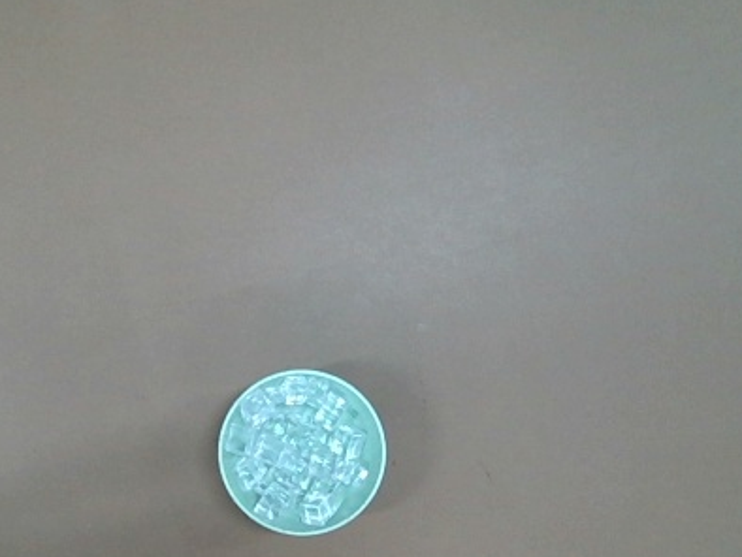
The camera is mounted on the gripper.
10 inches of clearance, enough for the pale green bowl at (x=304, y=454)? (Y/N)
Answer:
Y
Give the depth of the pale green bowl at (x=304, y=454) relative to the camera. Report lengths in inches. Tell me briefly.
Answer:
Somewhere near 23.7 inches.
